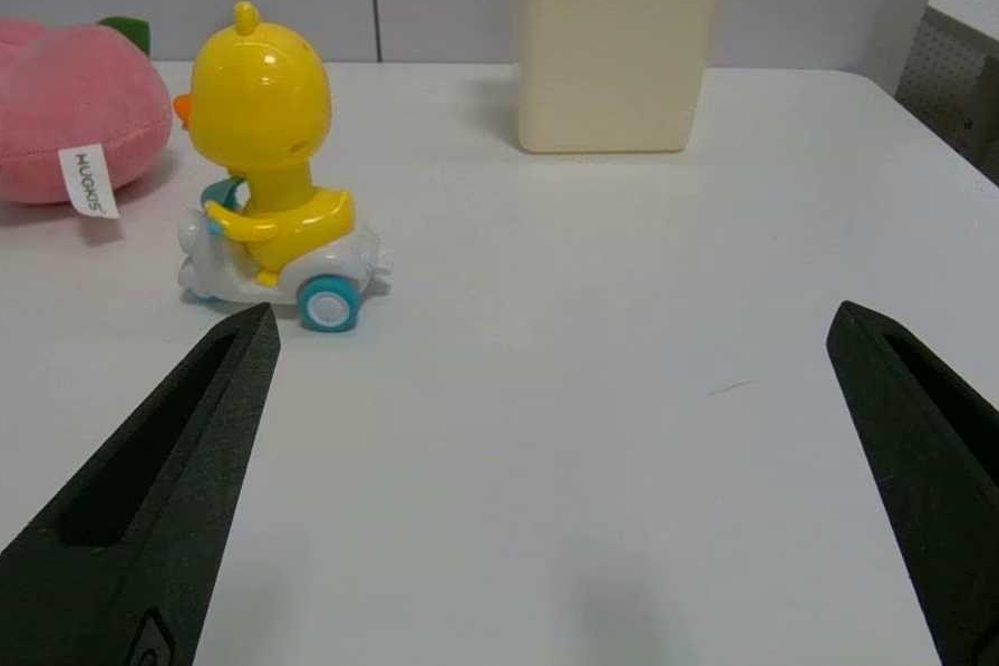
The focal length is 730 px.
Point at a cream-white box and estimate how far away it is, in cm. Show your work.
Position in the image: (611, 52)
Endpoints: (520, 52), (709, 52)
Span in the image = 709 - 520 = 189 px
Real span: about 11.2 cm
Distance from the camera = focal length * real span / span in the image = 730 * 11.2 / 189 = 43.3 cm
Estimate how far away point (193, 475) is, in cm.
8.7
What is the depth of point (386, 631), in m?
0.203
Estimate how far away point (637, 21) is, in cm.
41.6
